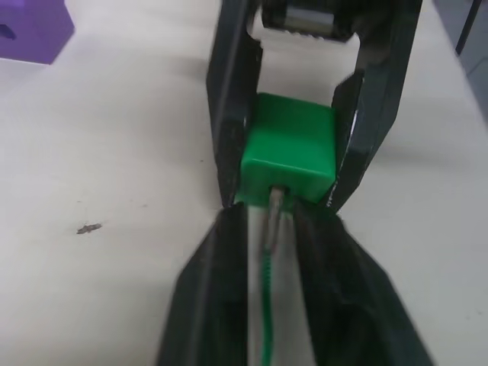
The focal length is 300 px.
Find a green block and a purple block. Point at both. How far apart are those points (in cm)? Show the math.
Green block: pixel (290, 148), depth ≈ 9.2 cm
Purple block: pixel (36, 27), depth ≈ 13.2 cm
Difference across the image ≈ 12.2 cm
Depth difference = 13.2 − 9.2 = 4.0 cm
Distance = √(difference across the image² + depth difference²) = √(12.2² + 4.0²) = 12.8 cm
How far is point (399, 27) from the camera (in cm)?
8.5
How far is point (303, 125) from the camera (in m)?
0.098
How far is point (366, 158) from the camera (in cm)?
8.8
